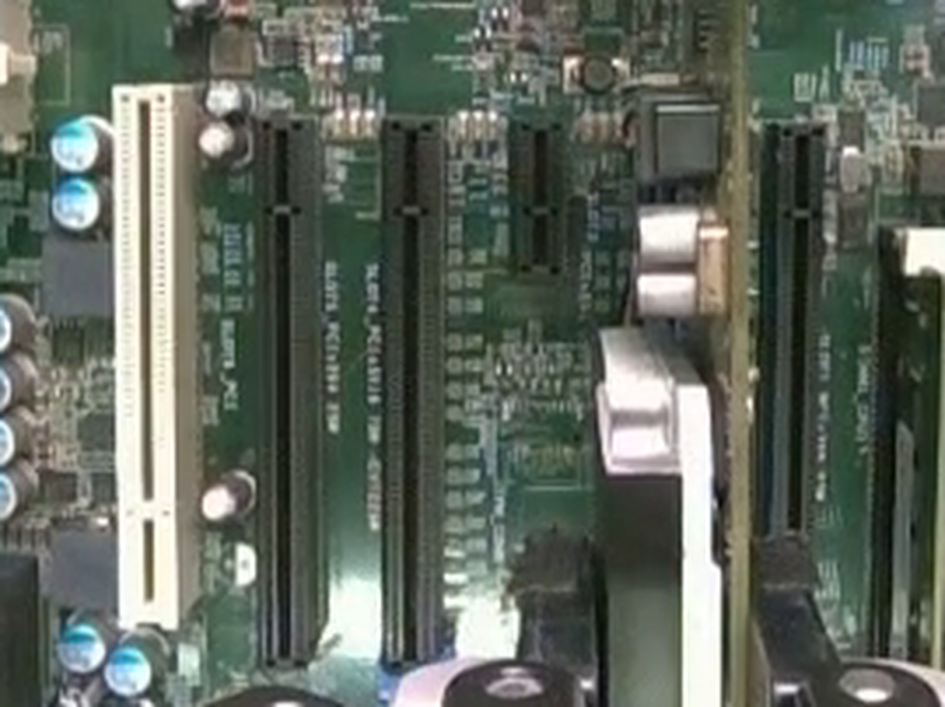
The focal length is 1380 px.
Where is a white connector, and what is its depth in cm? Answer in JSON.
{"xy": [152, 120], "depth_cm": 21.2}
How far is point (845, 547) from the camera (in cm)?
23.0
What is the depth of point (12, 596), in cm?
22.0
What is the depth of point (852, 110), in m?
0.226
